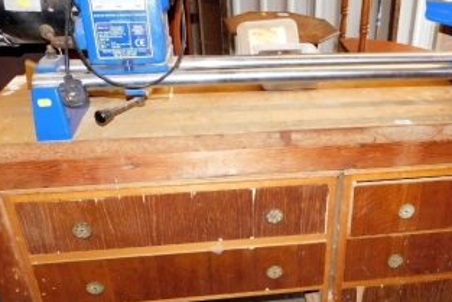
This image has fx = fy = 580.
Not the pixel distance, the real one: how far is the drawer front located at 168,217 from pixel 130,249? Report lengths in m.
0.13 meters

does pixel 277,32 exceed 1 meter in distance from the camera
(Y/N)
Y

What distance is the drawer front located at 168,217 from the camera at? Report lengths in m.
1.31 meters

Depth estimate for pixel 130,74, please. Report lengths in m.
1.24 meters

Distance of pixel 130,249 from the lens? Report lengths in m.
1.35 meters

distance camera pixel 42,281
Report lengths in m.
1.36 meters

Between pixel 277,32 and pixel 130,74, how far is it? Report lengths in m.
0.55 meters

